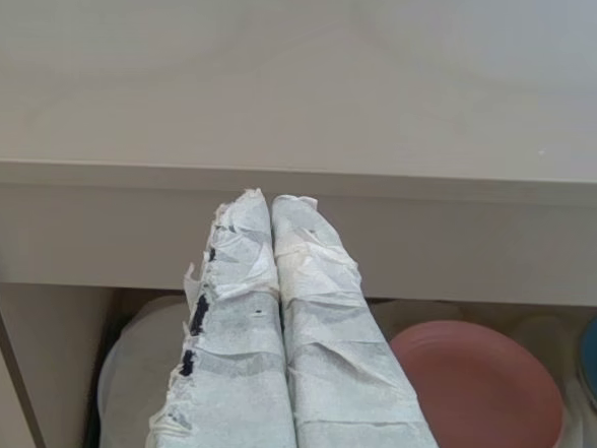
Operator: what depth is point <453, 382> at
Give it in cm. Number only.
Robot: 76.3
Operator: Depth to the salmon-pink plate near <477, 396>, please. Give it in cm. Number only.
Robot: 75.2
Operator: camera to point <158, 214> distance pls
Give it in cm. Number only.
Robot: 34.9
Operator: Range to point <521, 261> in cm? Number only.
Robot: 38.2
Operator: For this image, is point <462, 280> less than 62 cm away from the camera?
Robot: Yes.
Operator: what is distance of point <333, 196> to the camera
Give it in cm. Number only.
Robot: 34.4
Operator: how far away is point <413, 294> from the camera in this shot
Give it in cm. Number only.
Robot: 40.2
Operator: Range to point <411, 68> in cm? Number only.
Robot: 41.7
